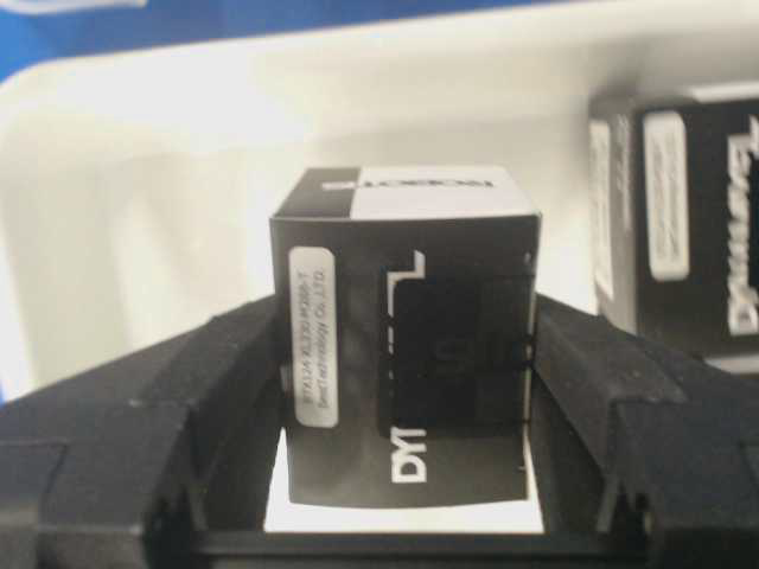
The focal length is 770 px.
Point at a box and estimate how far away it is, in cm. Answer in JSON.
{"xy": [404, 266], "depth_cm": 12.6}
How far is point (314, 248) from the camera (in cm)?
12.7
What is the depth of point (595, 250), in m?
0.202
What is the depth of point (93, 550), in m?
0.067
